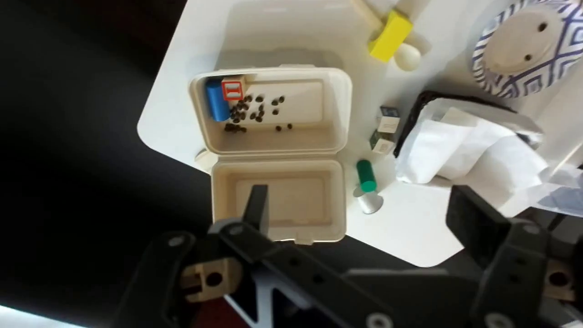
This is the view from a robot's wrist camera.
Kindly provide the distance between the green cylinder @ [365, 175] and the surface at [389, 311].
0.539 meters
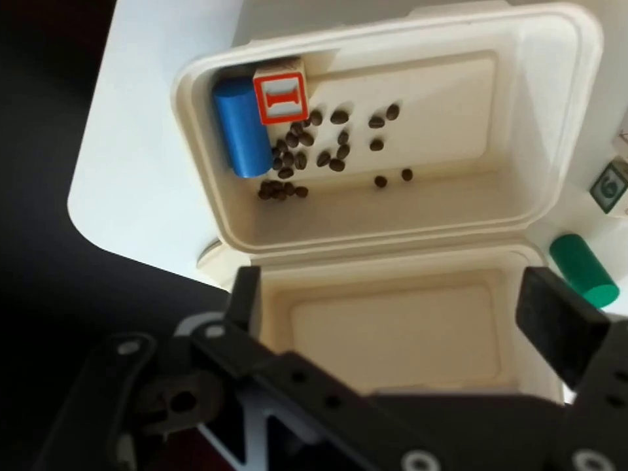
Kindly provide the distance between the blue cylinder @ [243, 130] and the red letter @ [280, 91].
0.037 meters
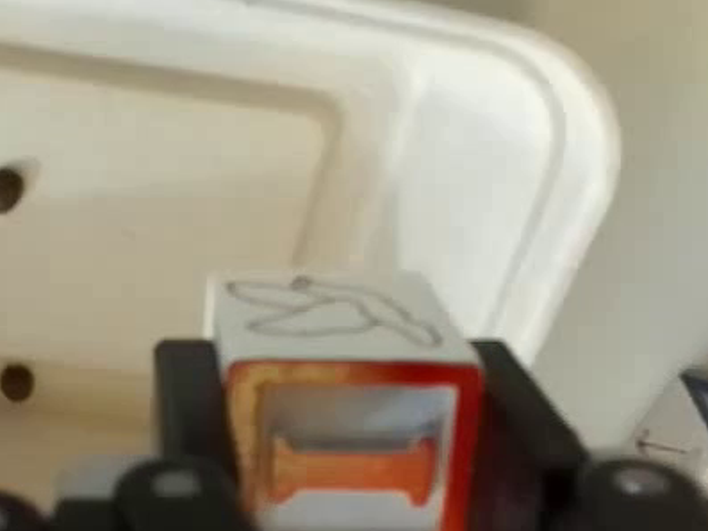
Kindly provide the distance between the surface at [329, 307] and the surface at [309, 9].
0.063 meters
